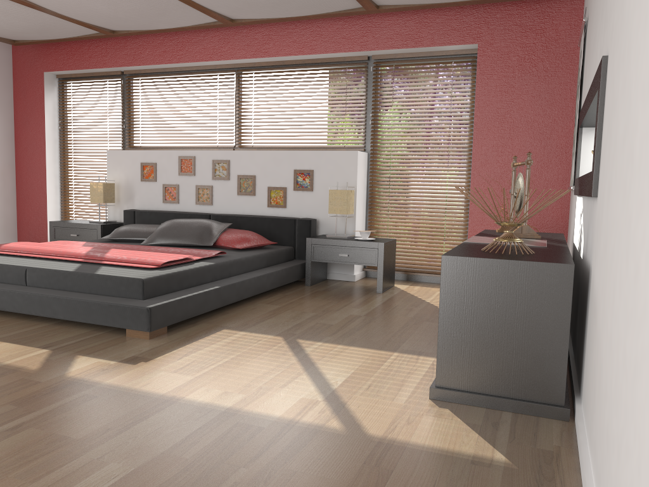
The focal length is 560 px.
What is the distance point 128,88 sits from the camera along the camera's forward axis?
6360mm

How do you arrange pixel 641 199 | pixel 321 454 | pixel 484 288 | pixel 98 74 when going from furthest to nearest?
pixel 98 74 → pixel 484 288 → pixel 321 454 → pixel 641 199

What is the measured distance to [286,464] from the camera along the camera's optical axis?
5.81ft

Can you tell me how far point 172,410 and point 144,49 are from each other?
487 centimetres

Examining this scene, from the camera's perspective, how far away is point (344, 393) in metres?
2.39

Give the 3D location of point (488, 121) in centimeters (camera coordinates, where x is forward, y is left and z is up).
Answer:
(476, -139, 103)

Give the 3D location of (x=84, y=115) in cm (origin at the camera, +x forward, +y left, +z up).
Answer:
(666, 284, 152)

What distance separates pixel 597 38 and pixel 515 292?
1.33m

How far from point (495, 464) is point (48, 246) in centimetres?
370

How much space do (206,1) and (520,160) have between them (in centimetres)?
291

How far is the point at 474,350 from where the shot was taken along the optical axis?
229 centimetres

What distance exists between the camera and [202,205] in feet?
18.9

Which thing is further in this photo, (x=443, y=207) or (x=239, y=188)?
(x=239, y=188)

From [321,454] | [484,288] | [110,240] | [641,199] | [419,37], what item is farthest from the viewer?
[110,240]

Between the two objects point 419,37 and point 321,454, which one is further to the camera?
point 419,37

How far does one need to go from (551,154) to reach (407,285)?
64.5 inches

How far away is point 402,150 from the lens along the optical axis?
17.2ft

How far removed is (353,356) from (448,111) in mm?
2927

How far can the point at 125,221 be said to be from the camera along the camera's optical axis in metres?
5.91

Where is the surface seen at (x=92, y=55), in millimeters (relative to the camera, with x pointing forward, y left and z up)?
(6245, 2574, 2088)

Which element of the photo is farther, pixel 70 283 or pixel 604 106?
pixel 70 283

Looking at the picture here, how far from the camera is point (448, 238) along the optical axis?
5153 mm

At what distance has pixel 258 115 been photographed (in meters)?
5.75
